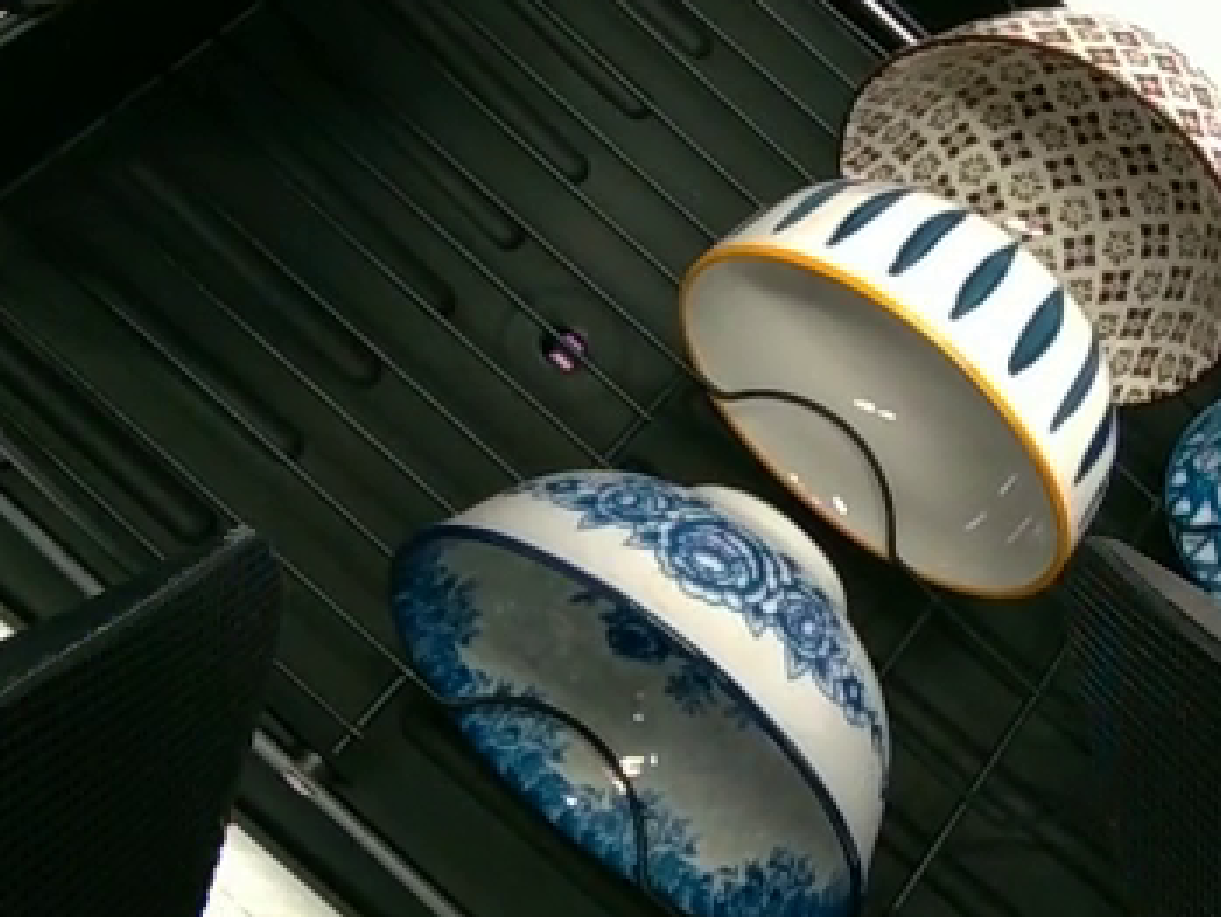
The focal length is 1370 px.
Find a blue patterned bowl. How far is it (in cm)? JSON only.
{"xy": [701, 722], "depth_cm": 33.1}
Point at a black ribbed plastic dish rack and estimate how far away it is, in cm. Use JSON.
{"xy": [295, 239], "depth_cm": 37.2}
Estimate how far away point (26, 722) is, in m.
0.096
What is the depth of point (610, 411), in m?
0.391
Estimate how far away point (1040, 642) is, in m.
0.404
